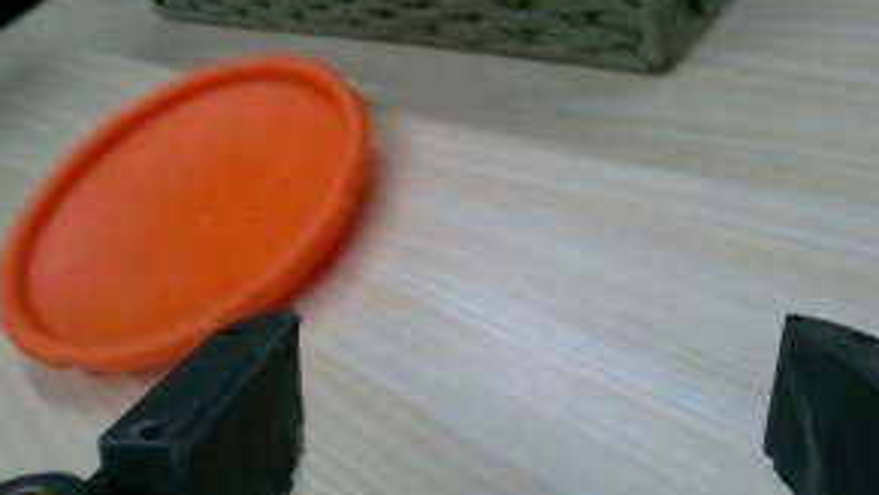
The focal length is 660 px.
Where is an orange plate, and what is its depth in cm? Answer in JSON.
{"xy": [179, 227], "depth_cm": 25.4}
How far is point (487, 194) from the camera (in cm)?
21.7
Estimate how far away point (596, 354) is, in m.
0.164
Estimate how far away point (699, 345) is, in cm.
15.7
